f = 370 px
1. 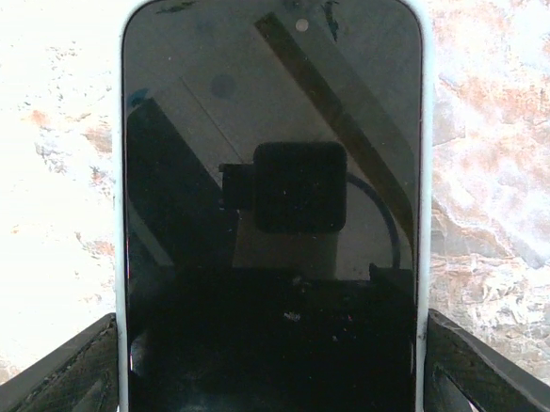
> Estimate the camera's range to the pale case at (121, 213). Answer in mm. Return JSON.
{"result_mm": 87}
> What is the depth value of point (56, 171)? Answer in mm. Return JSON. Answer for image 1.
{"result_mm": 96}
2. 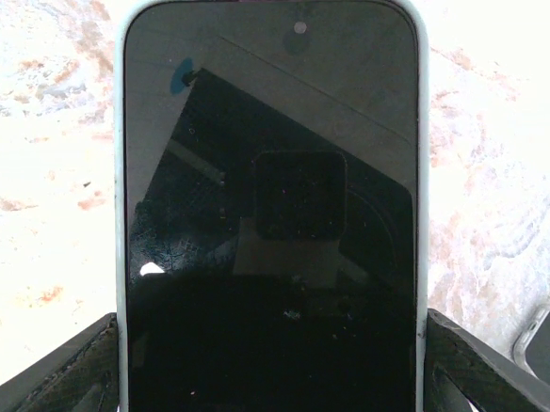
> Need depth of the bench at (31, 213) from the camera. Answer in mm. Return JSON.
{"result_mm": 225}
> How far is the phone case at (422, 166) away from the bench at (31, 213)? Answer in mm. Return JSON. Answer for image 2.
{"result_mm": 233}
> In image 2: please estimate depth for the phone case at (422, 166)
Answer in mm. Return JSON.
{"result_mm": 86}
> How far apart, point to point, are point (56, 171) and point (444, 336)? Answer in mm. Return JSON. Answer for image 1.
{"result_mm": 103}
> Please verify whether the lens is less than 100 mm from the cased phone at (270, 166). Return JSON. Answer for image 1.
{"result": true}
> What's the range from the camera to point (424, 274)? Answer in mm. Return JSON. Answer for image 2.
{"result_mm": 88}
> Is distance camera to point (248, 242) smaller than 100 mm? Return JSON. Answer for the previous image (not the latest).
{"result": true}
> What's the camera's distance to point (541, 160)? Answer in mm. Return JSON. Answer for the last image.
{"result_mm": 397}
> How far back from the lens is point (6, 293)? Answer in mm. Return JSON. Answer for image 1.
{"result_mm": 97}
